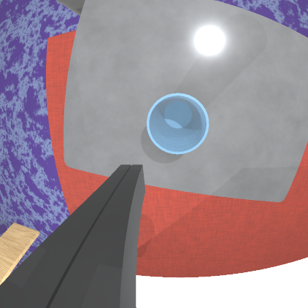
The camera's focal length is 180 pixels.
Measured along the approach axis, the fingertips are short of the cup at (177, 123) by 8.0 inches.
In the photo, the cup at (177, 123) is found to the right of the gripper.
